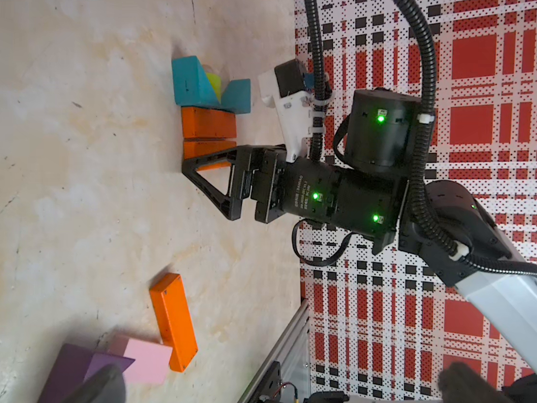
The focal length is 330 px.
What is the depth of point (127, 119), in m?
0.263
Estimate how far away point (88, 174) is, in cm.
23.2
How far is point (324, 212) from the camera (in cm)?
31.0
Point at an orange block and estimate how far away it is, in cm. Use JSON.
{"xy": [168, 299], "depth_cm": 29.3}
